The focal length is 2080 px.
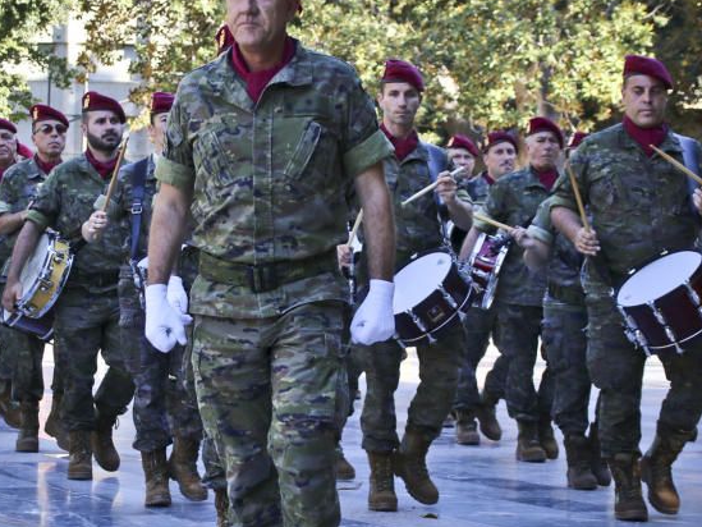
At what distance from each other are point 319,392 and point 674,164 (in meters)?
3.90

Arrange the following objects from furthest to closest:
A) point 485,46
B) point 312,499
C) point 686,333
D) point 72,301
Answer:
point 485,46 → point 72,301 → point 686,333 → point 312,499

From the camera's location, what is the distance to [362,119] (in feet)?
21.9

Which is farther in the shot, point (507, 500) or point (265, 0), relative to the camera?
point (507, 500)

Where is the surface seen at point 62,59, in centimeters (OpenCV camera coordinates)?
(-600, -424, 4299)

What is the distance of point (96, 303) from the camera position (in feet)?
37.4

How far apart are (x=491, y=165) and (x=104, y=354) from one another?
3656mm

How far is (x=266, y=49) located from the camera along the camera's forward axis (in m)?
6.62

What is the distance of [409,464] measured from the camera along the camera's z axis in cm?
1059

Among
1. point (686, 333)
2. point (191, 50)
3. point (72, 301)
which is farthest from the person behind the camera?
point (191, 50)

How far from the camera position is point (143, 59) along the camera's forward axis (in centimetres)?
4118

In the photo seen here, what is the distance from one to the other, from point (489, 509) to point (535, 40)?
24332 mm

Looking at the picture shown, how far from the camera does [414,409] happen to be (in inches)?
414

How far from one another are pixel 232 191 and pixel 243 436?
781 millimetres

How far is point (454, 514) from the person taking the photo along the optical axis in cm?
1014

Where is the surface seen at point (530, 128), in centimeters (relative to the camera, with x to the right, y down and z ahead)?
(111, -84, 1293)

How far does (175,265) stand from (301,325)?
0.76m

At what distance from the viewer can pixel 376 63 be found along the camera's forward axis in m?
34.6

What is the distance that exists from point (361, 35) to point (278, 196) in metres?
28.1

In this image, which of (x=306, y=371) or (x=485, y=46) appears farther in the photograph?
(x=485, y=46)

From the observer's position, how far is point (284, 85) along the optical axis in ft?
21.6

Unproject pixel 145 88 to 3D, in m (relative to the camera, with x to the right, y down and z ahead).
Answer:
(-4.31, -3.65, 43.34)
